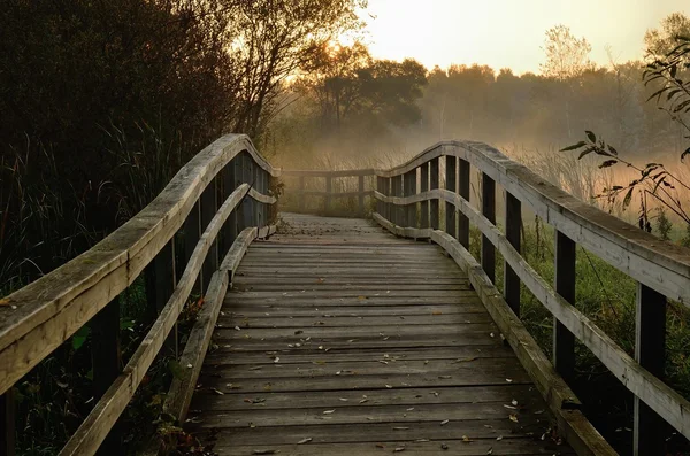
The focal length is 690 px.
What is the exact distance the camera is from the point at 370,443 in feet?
9.21

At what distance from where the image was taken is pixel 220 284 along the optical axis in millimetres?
4371

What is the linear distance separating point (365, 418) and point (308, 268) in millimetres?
2539

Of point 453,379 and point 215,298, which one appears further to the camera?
point 215,298

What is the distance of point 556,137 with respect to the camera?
50.1m

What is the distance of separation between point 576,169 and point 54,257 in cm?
749

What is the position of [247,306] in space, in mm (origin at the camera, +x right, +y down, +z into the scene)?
(-631, 508, 4473)

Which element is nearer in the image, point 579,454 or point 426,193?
point 579,454

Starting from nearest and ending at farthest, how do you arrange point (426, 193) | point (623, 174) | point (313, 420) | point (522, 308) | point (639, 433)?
point (639, 433)
point (313, 420)
point (522, 308)
point (426, 193)
point (623, 174)

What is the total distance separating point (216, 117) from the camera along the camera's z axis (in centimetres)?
712

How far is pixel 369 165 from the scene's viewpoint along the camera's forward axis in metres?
16.3

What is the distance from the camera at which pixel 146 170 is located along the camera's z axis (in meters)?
5.04

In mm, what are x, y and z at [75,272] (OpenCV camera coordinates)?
(-686, 114, 1754)

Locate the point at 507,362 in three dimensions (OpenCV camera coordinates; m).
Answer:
(0.86, 0.71, 3.64)

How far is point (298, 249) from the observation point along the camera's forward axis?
246 inches

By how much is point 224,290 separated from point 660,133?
129 feet

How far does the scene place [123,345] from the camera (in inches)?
152

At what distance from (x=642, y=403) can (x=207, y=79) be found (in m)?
5.51

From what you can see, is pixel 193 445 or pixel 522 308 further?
pixel 522 308

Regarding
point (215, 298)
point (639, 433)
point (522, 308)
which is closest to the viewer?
point (639, 433)

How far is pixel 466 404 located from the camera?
3.17 m

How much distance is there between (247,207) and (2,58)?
7.92 ft

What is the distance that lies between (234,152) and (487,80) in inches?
2473
